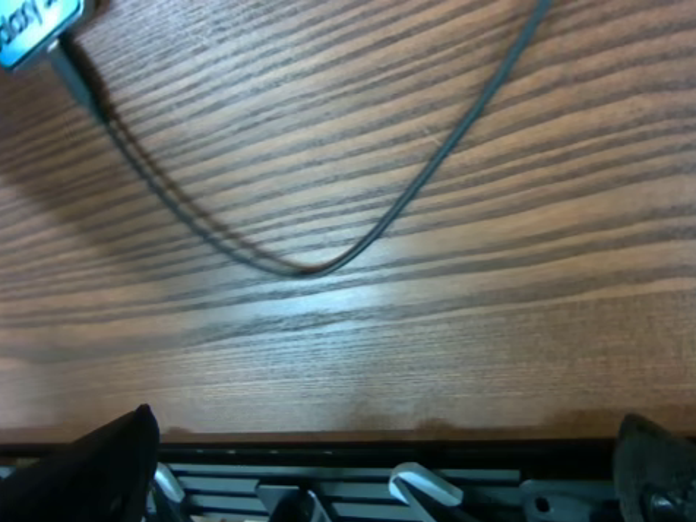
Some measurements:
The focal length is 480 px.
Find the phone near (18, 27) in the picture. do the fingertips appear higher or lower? lower
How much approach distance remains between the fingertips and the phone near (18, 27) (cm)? 15.1 centimeters
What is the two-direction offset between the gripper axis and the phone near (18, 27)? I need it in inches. left by 6.2 inches; up by 3.1 inches
